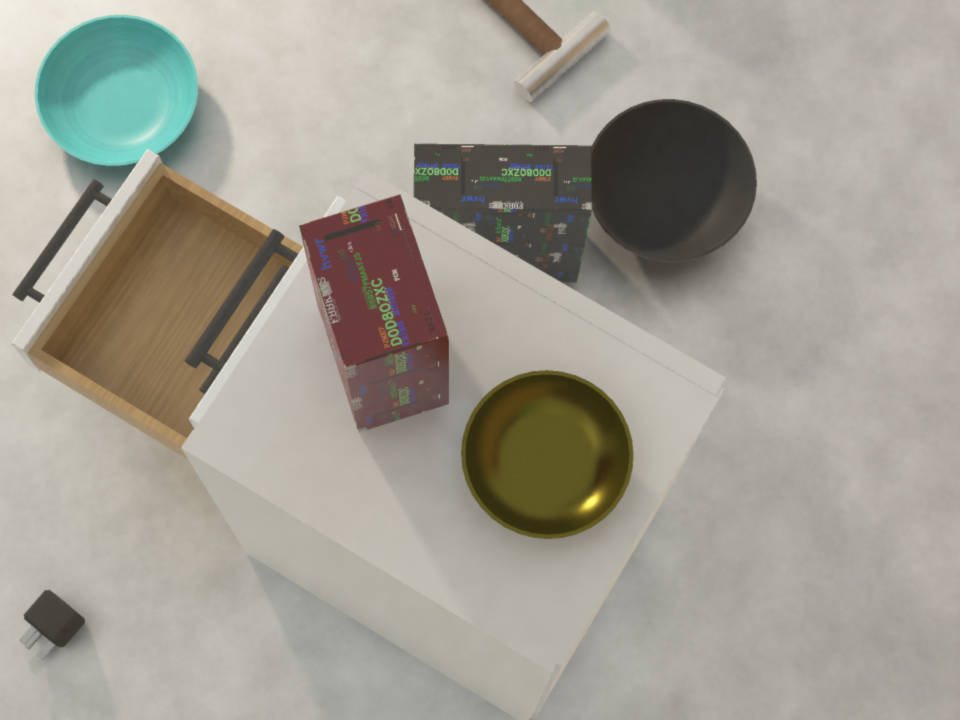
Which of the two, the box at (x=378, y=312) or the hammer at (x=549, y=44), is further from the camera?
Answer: The hammer
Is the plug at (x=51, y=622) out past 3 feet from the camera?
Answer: Yes
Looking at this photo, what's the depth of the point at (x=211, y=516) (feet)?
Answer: 5.9 feet
